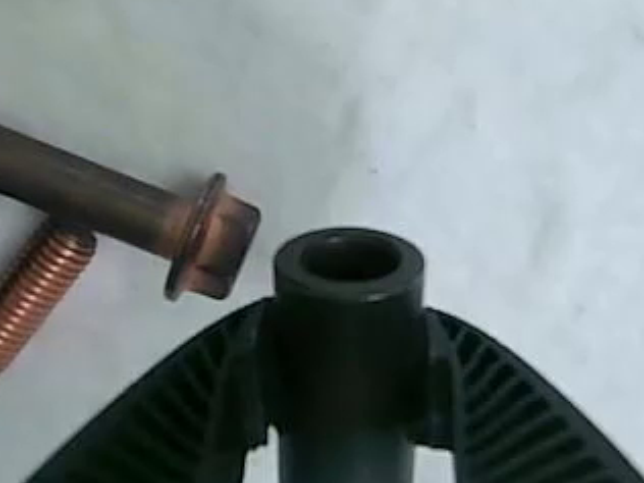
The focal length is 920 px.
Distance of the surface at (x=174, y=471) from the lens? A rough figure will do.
Roughly 10 centimeters from the viewpoint.
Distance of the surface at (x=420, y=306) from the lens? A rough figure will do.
Roughly 12 centimeters from the viewpoint.
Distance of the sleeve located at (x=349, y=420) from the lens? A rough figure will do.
Roughly 12 centimeters from the viewpoint.
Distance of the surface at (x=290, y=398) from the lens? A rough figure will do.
Roughly 12 centimeters from the viewpoint.
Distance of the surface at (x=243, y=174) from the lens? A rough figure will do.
Roughly 15 centimeters from the viewpoint.
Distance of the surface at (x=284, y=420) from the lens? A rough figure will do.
Roughly 12 centimeters from the viewpoint.
